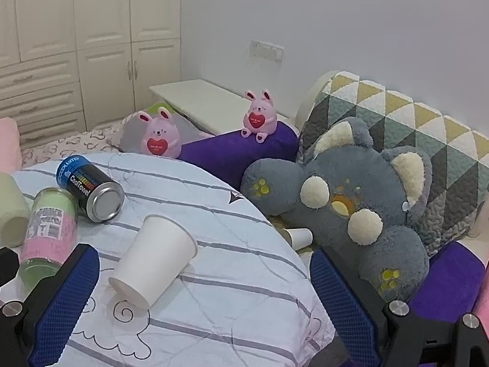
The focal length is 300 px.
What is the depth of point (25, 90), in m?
1.659
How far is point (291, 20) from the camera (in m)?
1.170
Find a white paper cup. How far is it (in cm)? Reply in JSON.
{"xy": [164, 246], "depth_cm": 29.6}
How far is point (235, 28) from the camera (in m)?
1.520
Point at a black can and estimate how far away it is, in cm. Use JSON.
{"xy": [101, 197], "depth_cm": 38.1}
